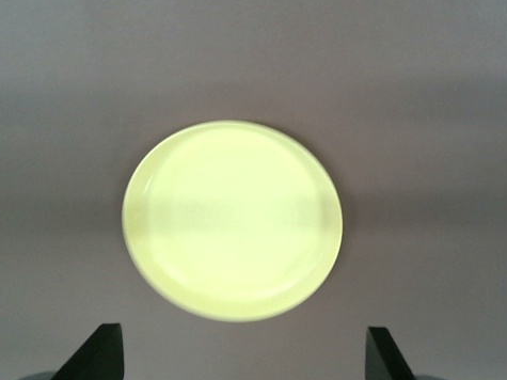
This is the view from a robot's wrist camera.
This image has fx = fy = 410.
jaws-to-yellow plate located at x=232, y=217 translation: Left by 0.025 m / up by 0.010 m / forward by 0.200 m.
